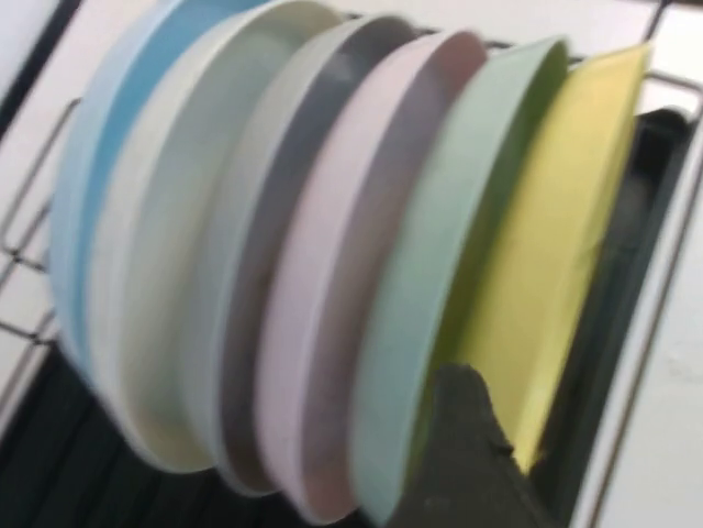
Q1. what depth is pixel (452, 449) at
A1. The distance from the camera to pixel (452, 449) is 83 millimetres.

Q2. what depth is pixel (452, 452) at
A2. The distance from the camera to pixel (452, 452) is 82 millimetres.

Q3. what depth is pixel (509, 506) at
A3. The distance from the camera to pixel (509, 506) is 69 millimetres.

